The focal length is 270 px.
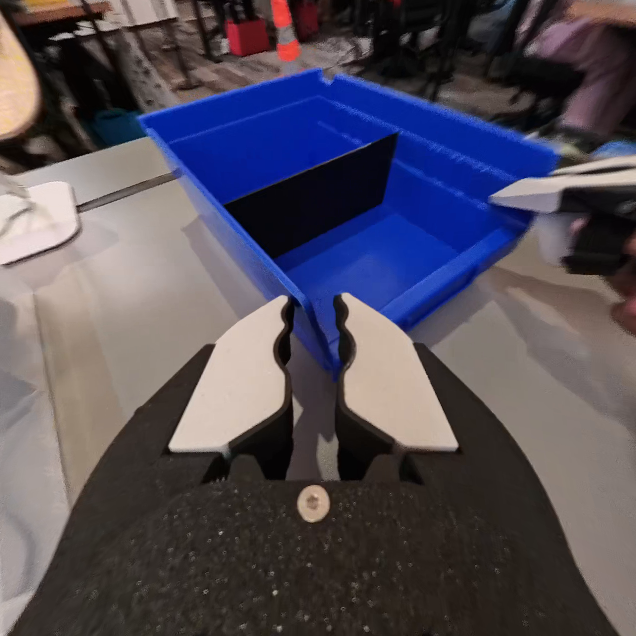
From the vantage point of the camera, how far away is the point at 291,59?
135.9 centimetres

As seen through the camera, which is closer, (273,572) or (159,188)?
(273,572)

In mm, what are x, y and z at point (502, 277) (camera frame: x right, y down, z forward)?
(175, -39, 253)

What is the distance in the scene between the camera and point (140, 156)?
1.402ft

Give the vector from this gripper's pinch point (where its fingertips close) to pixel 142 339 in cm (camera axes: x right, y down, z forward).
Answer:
(-15.1, 2.9, 8.8)

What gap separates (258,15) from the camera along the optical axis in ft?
11.47

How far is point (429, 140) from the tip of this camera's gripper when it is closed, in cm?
21.0

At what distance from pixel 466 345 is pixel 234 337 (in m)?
0.19

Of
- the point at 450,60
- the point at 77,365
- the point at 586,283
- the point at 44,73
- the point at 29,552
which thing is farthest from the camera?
the point at 450,60

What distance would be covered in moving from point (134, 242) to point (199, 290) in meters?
0.12

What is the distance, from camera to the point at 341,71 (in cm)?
273.5

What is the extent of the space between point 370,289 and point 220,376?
0.632ft

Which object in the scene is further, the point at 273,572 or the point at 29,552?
the point at 29,552

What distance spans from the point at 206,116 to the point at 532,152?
11.55 inches

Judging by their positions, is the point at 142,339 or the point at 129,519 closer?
the point at 129,519

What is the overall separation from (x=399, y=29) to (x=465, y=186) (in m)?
2.69

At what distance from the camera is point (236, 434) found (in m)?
0.07

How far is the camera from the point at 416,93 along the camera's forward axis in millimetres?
2287

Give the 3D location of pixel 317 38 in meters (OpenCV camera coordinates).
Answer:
(-0.002, -3.725, 3.557)

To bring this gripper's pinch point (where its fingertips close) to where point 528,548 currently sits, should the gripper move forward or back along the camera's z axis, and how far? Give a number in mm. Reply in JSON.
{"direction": "back", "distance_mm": 96}

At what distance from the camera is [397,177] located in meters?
0.29

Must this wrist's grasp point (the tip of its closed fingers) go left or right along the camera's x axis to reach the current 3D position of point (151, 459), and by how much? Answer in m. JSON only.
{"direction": "left", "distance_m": 0.036}

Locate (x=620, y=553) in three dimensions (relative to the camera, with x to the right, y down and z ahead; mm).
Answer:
(162, 126, 143)

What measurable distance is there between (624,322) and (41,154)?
2.48 m

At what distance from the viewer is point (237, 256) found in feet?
0.75

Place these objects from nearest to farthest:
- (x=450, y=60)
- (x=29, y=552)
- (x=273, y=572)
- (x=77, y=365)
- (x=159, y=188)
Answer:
(x=273, y=572) < (x=29, y=552) < (x=77, y=365) < (x=159, y=188) < (x=450, y=60)

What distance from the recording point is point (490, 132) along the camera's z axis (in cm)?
20.5
